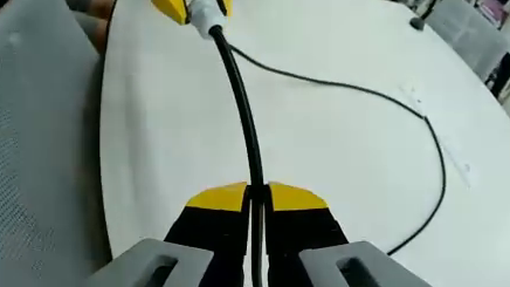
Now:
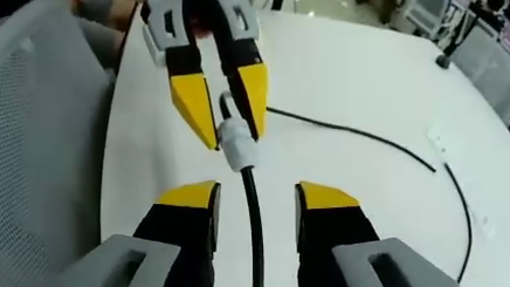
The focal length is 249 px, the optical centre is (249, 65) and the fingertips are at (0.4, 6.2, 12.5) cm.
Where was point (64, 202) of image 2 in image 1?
[66, 190]
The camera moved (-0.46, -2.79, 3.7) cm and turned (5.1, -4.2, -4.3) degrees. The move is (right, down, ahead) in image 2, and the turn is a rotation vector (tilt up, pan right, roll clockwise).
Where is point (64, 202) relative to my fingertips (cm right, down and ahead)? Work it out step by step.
Same point in image 1: (66, 190)
Lens distortion: too large to triangulate
Depth ~ 17.3 cm
Right of the camera ~ -19.0 cm
Down from the camera ~ 14.0 cm
From the fingertips = (right, down, depth) - fingertips = (-19.0, 14.0, 17.3) - (0.4, 6.2, 12.5) = (-19.4, 7.8, 4.8) cm
Between the fingers? no
